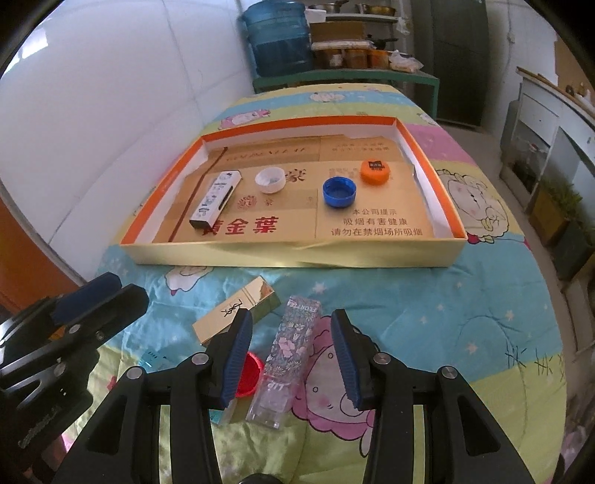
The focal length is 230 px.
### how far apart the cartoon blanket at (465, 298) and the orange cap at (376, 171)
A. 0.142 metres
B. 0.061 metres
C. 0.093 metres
A

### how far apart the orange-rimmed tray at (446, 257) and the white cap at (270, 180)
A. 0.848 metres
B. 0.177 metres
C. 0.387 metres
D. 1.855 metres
B

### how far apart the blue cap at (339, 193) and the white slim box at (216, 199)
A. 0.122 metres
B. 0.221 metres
A

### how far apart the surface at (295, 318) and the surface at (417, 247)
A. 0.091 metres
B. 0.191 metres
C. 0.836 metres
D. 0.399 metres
A

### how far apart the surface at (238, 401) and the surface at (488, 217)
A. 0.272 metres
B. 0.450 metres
A

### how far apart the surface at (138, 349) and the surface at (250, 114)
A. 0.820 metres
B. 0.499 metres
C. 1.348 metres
B

